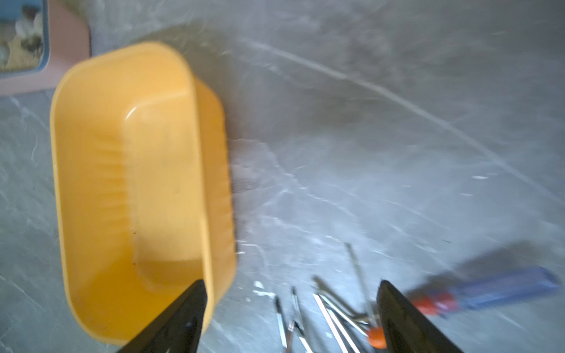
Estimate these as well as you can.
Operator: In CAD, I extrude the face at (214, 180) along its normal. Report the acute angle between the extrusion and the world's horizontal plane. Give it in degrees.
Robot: about 8°
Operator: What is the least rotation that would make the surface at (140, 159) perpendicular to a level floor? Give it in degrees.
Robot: about 90°
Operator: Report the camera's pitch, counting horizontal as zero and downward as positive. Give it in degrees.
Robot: about 77°
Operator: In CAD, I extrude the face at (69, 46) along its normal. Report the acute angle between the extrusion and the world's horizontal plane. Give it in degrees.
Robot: about 1°
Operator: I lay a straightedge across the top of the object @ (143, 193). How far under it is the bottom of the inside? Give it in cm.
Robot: about 6 centimetres
